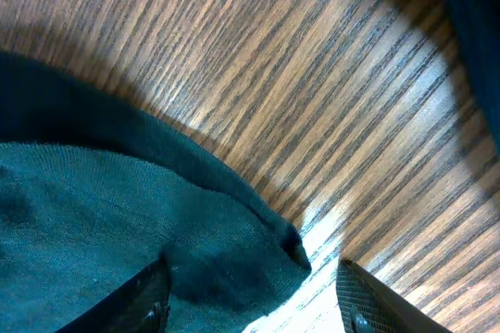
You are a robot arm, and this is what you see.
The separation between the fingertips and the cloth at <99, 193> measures 5.3 cm.
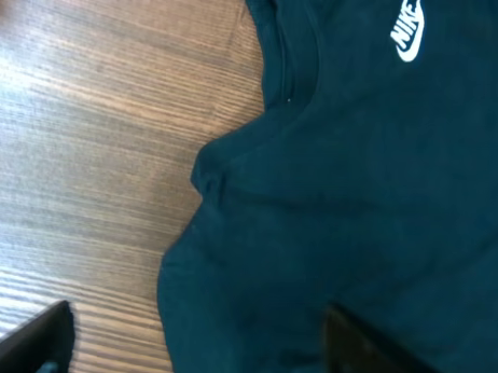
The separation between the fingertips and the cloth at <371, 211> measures 21.2 cm.
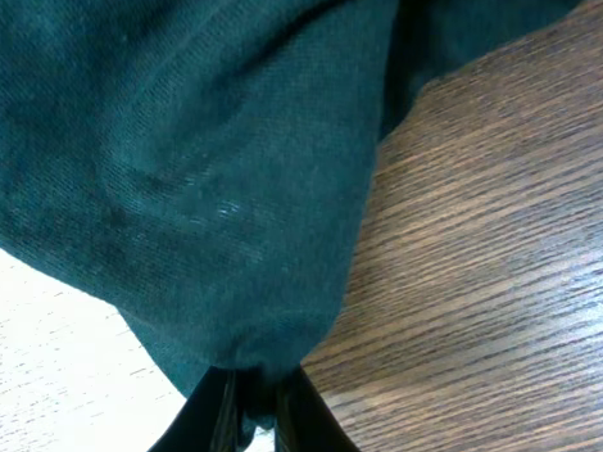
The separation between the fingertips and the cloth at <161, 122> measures 5.8 cm.
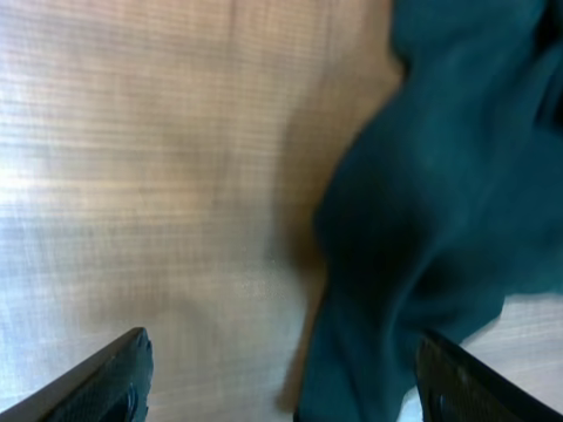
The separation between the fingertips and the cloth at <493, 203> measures 12.4 cm.
